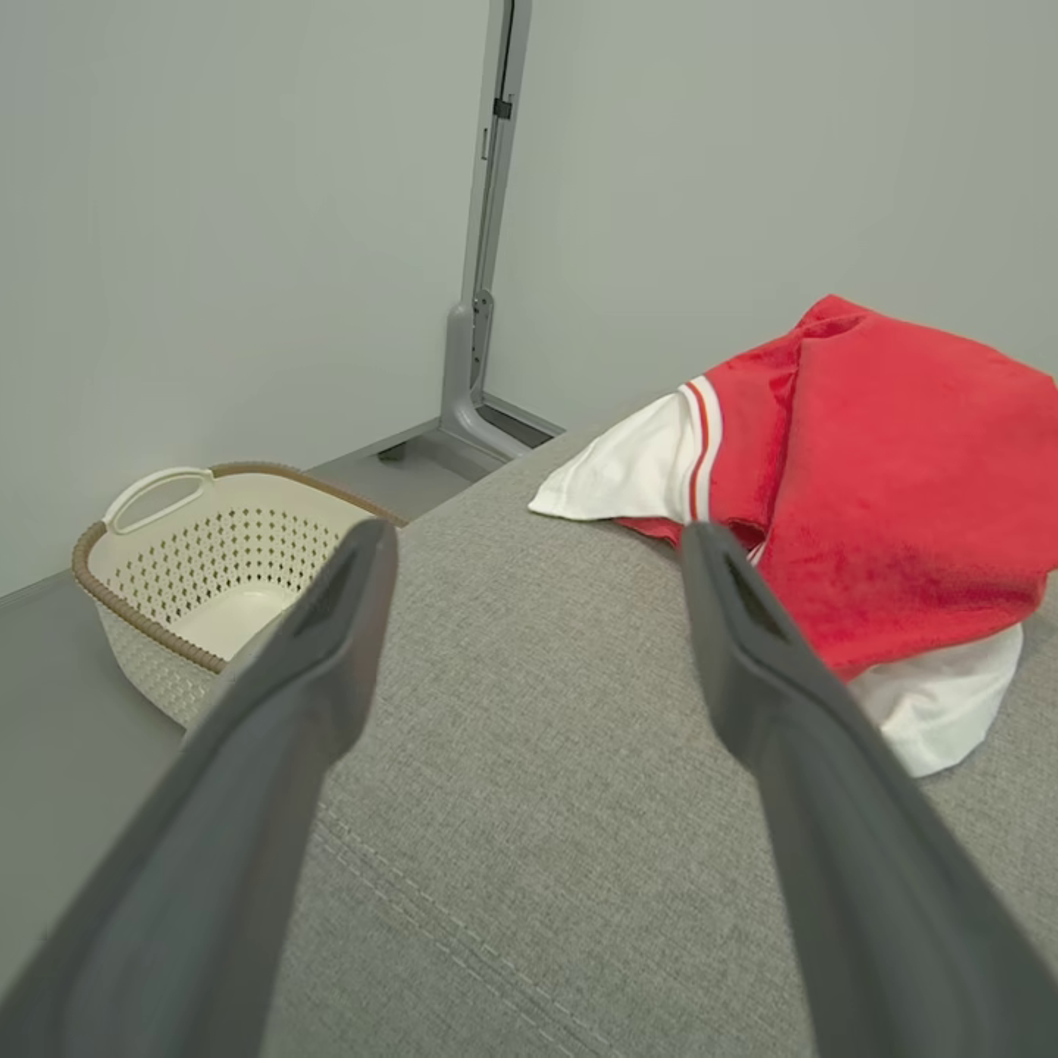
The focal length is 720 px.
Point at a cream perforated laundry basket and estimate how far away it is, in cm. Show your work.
Location: (194, 570)
Endpoints: (114, 649), (300, 473)
Size in the image = √((300 − 114)² + (649 − 473)²) = 256 px
True size ≈ 23.9 cm
Distance = focal length × true size ÷ size in the image = 720 × 23.9 ÷ 256 = 67.2 cm
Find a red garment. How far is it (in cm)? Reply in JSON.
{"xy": [911, 475], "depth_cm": 26.6}
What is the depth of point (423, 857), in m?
0.22
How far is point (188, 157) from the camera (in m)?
0.59
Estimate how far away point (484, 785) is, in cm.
24.2
